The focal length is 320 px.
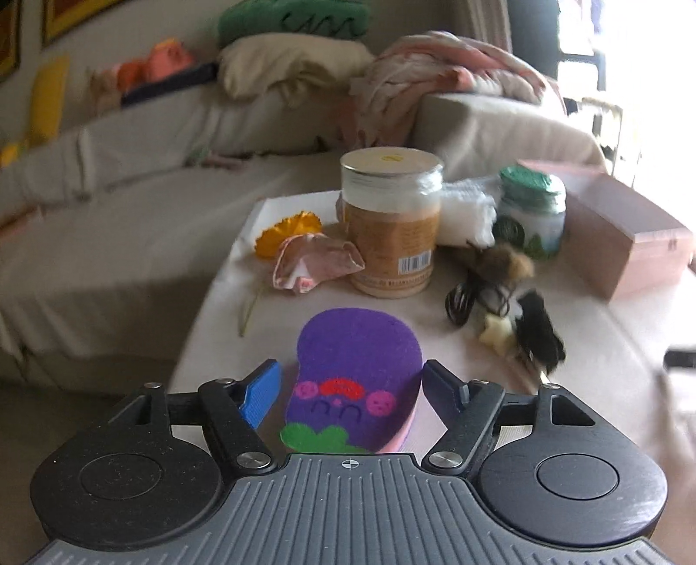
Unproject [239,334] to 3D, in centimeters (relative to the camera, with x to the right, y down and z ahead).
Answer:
(-8.6, 3.6, 23.3)

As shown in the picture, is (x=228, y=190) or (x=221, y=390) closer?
(x=221, y=390)

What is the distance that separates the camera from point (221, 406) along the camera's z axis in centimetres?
8.1

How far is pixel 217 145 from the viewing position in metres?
0.908

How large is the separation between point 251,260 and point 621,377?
34.5 centimetres

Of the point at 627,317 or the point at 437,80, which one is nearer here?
the point at 627,317

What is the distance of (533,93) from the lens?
0.483 m

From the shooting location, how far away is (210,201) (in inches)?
24.47

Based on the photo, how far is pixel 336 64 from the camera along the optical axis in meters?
0.768

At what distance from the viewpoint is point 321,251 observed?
263mm

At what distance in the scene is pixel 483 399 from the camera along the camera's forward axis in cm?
8.4

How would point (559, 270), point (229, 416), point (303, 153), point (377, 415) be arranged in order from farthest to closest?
point (303, 153) > point (559, 270) > point (377, 415) > point (229, 416)

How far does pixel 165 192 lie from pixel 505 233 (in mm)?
799

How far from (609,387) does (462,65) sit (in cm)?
64.7

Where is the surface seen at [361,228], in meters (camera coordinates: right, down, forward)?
(0.006, -0.042, 0.230)

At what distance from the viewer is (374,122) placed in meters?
0.677

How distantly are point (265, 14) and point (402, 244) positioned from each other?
94.5cm

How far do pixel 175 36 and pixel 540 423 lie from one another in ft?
4.655

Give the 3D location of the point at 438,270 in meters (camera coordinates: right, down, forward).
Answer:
(0.077, -0.015, 0.285)

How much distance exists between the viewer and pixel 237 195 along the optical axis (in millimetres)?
630

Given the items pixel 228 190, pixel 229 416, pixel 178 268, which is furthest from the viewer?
pixel 228 190

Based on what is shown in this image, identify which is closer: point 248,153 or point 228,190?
point 228,190

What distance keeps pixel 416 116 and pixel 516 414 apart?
657 mm
